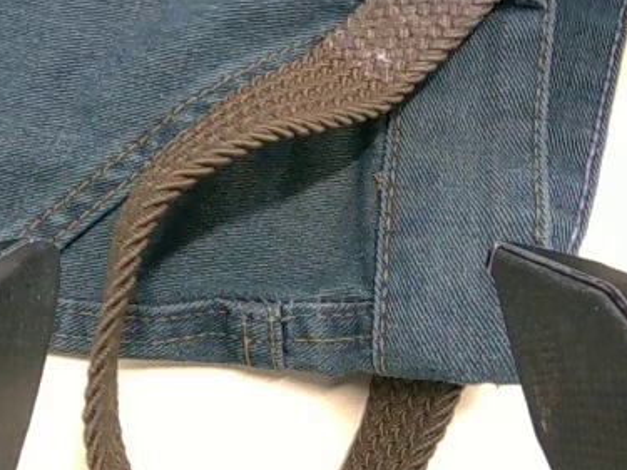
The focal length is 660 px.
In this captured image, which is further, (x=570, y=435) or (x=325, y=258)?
(x=325, y=258)

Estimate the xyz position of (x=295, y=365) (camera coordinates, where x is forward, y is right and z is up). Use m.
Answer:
(0.170, -0.005, -0.034)

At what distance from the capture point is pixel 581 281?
8.3 cm

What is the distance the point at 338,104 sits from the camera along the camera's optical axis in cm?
16.1

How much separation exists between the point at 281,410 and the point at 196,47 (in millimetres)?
100

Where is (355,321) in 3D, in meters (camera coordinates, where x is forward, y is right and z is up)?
(0.169, 0.010, -0.022)

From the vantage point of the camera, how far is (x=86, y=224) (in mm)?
160

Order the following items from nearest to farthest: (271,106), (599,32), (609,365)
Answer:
1. (609,365)
2. (271,106)
3. (599,32)

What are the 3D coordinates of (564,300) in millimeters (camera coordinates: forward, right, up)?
(86, 31, -8)

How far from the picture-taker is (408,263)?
167 millimetres

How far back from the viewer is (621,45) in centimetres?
20.8

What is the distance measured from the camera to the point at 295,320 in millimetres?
170

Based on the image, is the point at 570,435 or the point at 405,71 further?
the point at 405,71

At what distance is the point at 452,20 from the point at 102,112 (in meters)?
0.095

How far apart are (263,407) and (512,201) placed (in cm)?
8.5

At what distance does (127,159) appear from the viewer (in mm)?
163

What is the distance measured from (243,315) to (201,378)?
0.080ft

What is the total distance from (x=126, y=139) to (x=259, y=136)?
1.60 inches

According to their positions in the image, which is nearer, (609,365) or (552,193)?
(609,365)

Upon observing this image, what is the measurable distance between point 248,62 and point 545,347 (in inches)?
4.51

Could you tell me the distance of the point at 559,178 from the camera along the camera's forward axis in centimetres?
19.4

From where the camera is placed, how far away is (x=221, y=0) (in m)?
0.176

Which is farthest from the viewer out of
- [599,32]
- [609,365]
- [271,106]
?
[599,32]
